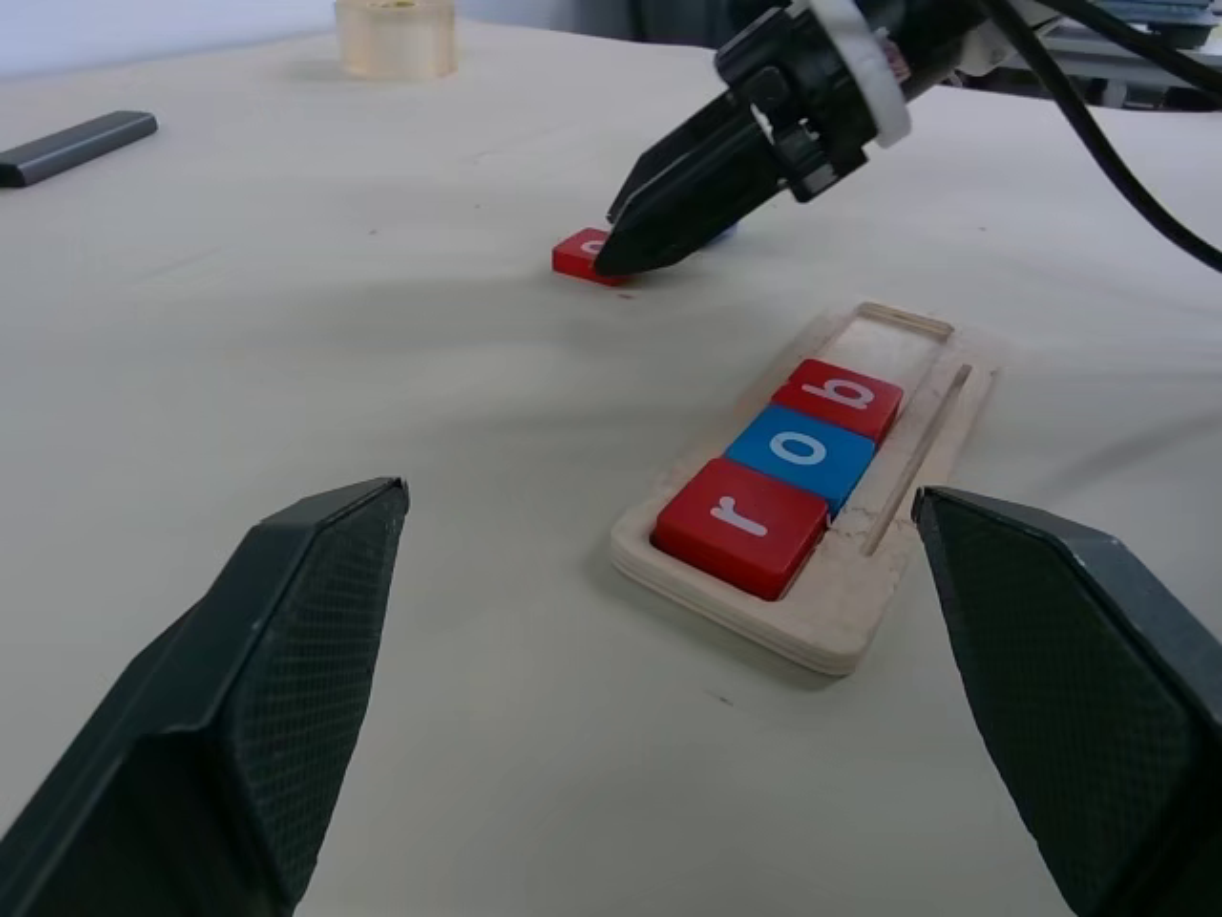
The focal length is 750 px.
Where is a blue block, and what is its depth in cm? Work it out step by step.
Position in the image: (816, 457)
Edges: (752, 424), (859, 480)
Apparent size = sqrt((859 - 752)^2 + (480 - 424)^2) = 121 px
Real size ≈ 3.3 cm
Depth = focal length * real size / apparent size = 750 * 3.3 / 121 = 20.5 cm
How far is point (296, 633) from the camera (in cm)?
6.7
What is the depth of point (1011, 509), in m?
0.088
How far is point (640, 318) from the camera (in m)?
0.282
